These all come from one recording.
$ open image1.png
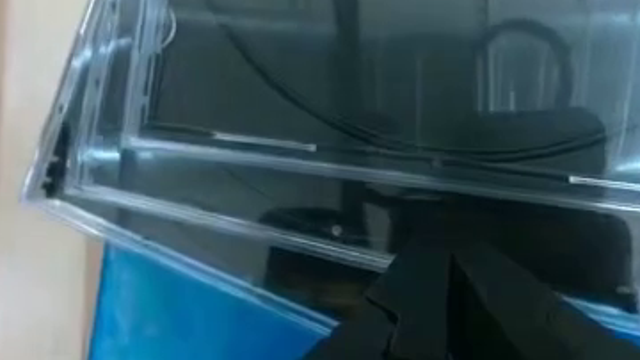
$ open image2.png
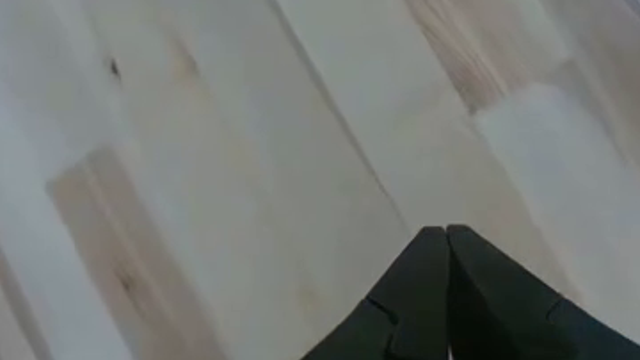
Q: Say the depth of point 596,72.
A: 7.9 inches
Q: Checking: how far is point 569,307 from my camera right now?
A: 2.7 inches
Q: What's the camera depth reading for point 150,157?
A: 10.1 inches
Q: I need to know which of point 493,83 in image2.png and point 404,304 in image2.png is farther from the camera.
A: Point 493,83 in image2.png
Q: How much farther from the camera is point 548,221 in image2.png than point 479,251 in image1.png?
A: 4.7 inches
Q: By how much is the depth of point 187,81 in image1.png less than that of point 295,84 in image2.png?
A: 3.8 inches
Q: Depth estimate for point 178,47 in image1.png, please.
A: 5.5 inches
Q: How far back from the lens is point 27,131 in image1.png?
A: 7.8 inches
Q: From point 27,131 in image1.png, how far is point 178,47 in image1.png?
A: 3.4 inches
